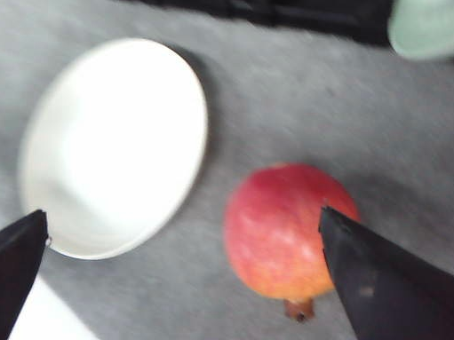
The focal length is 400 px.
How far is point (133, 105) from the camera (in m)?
0.381
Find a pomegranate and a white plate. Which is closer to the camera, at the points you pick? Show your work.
Pomegranate: pixel (274, 241), depth: about 20.9 cm
White plate: pixel (111, 154), depth: about 37.6 cm
Compare the depths: 20.9 < 37.6
Answer: pomegranate
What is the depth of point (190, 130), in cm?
33.6
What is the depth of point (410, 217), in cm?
24.7
